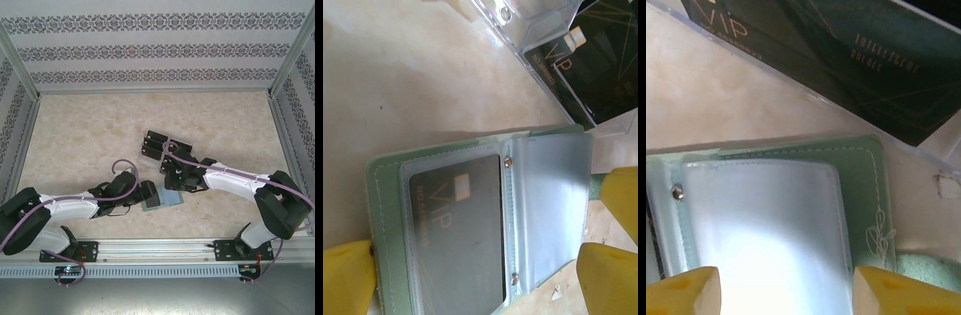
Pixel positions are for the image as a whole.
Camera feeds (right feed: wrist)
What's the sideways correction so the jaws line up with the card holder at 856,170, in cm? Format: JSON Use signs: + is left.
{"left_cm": -2.2}

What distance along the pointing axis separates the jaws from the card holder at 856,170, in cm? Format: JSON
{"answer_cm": 2.9}

